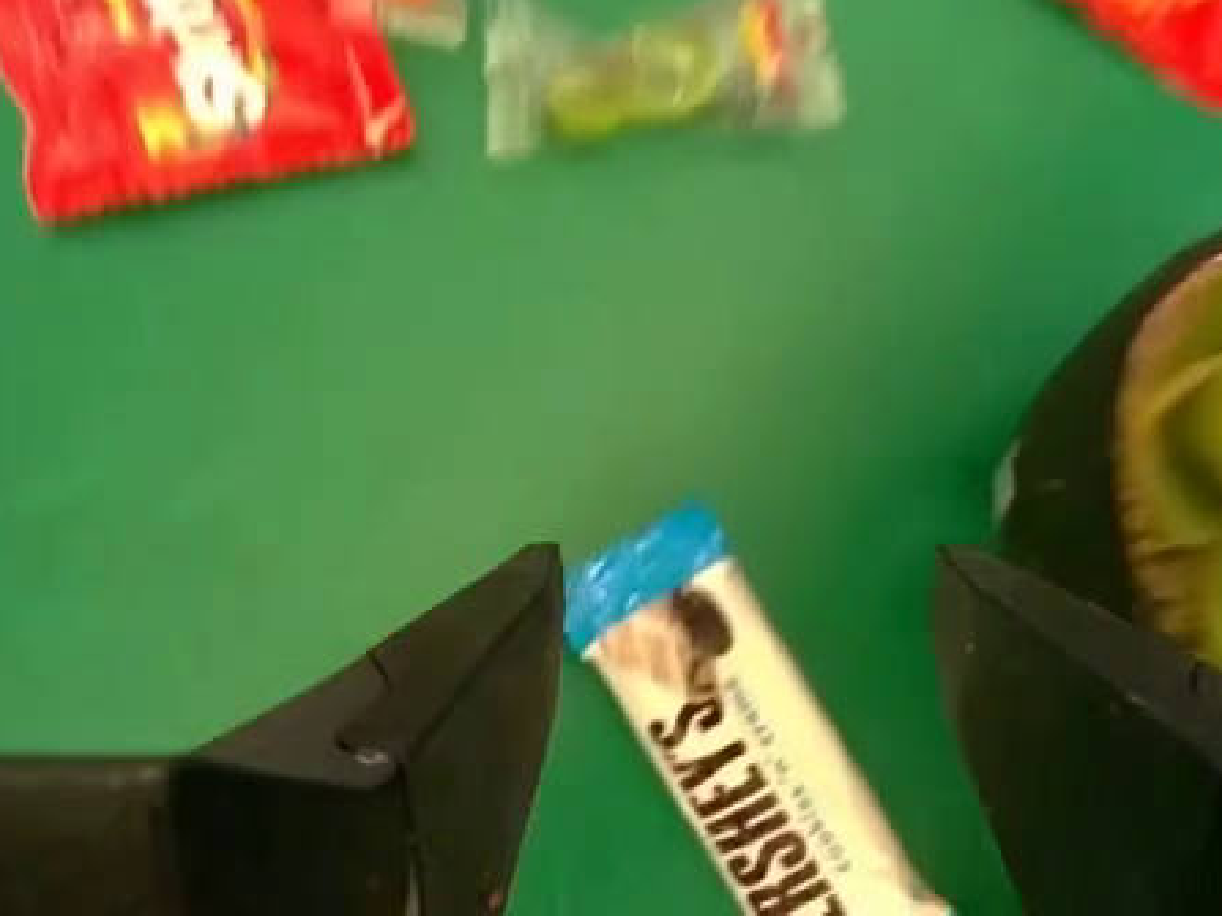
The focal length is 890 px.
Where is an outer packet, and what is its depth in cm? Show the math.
Location: (668, 627)
Opposite edges: (672, 794), (815, 709)
Size in pixels = sqrt((815 - 672)**2 + (794 - 709)**2) = 166 px
Actual size ~ 2.9 cm
Depth = focal length * actual size / size in pixels = 890 * 2.9 / 166 = 15.5 cm
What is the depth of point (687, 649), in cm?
15.3
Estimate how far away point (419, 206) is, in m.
0.18
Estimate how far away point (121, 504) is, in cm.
15.8
